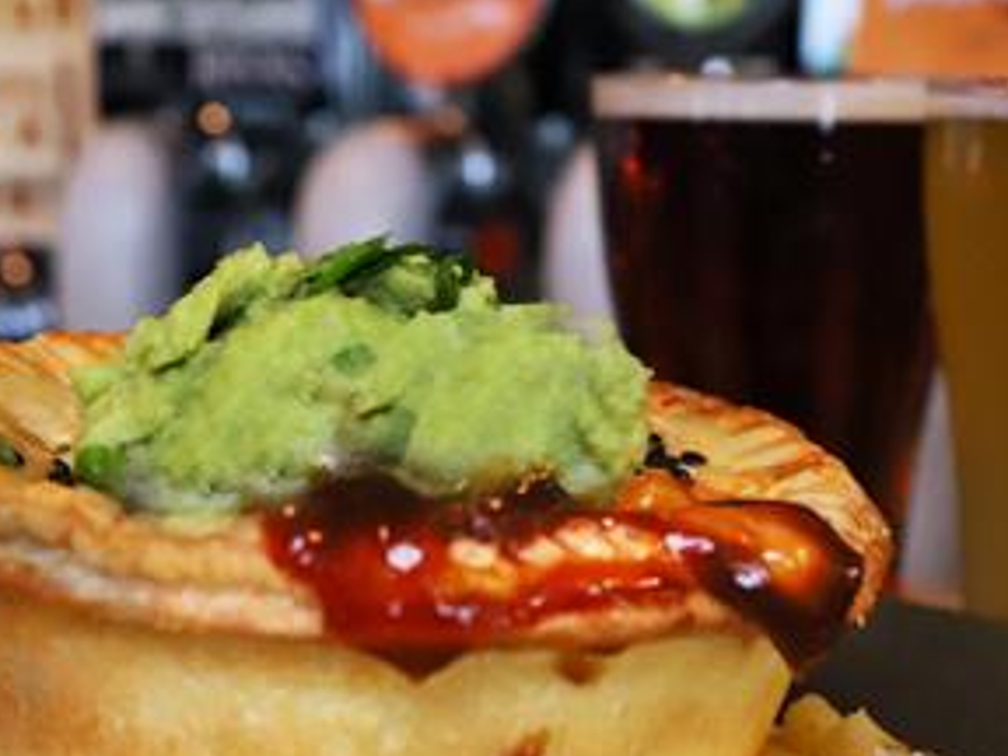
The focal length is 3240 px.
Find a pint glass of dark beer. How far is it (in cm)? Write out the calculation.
Position in the image: (778, 250)
Opposite edges: (663, 75), (901, 519)
Apparent span = sqrt((901 - 663)**2 + (519 - 75)**2) = 504 px
True span ~ 9.5 cm
Distance = focal length * true span / apparent span = 3240 * 9.5 / 504 = 61.1 cm
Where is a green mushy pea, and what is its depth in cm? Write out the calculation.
Position in the image: (355, 386)
Opposite edges: (82, 393), (649, 379)
Apparent span = sqrt((649 - 82)**2 + (393 - 379)**2) = 567 px
True span ~ 6.7 cm
Distance = focal length * true span / apparent span = 3240 * 6.7 / 567 = 38.3 cm
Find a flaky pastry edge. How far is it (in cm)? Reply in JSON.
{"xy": [232, 554], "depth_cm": 36.0}
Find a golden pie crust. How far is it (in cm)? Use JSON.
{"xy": [257, 680], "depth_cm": 37.4}
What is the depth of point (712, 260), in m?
0.62
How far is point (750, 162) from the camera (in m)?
0.60
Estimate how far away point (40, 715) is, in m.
0.39
